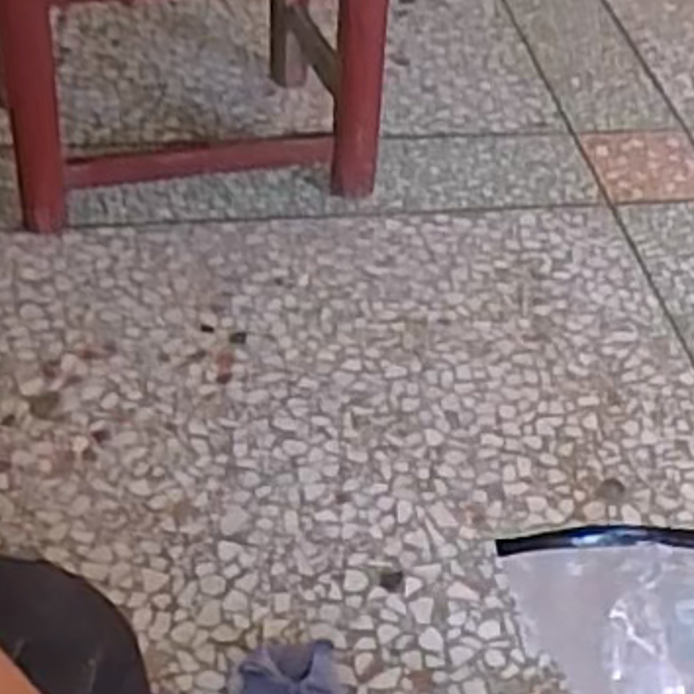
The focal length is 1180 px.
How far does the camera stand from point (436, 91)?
150.8cm

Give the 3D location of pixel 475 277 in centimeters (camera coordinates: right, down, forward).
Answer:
(13.6, -7.2, 125.2)

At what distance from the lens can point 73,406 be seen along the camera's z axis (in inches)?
42.37

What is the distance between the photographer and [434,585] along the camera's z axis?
3.141 feet

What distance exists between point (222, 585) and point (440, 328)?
37.3cm

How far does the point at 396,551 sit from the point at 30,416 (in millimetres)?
352

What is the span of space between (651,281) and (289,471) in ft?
1.57

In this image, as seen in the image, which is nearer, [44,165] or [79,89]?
[44,165]

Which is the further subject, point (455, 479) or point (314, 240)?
point (314, 240)

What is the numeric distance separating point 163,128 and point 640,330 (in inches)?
23.25

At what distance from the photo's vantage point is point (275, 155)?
131.7 centimetres

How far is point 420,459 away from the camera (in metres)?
1.06

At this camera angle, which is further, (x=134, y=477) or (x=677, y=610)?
(x=134, y=477)

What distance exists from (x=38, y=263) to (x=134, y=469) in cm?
29.8

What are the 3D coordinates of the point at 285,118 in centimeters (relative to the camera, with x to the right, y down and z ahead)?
(-7.1, -26.8, 144.2)

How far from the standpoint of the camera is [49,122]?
1.18 m

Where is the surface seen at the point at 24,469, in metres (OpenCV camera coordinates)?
(-0.275, 0.107, 1.025)

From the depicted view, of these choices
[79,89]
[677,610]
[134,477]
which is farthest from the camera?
[79,89]

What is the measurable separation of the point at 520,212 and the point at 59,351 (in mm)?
528

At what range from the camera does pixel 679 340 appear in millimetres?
1204

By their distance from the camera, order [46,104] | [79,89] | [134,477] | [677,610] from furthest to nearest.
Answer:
[79,89], [46,104], [134,477], [677,610]

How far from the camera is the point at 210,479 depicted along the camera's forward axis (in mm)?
1028

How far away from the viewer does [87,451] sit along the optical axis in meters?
1.04
